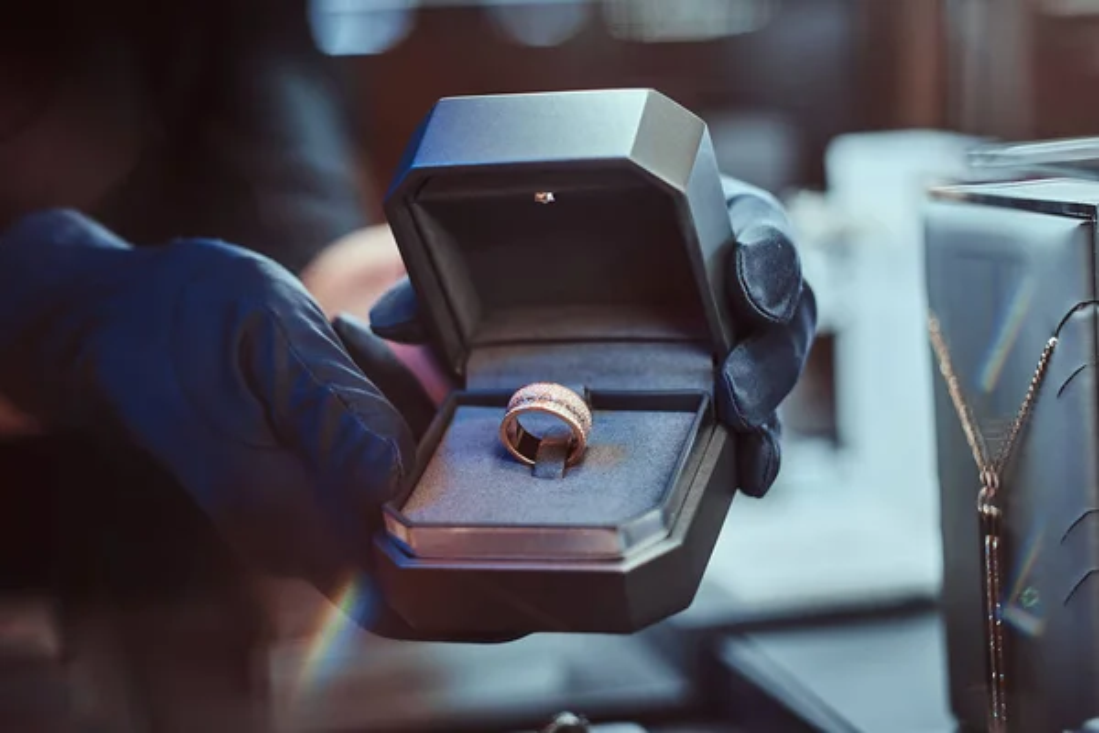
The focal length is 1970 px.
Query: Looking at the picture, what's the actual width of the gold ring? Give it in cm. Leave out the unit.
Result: 2
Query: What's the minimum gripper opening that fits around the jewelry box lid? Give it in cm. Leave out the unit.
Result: 8
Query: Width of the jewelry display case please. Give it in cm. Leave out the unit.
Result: 6
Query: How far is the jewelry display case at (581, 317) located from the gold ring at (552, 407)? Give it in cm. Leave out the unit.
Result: 5
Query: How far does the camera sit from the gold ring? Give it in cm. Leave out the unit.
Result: 42
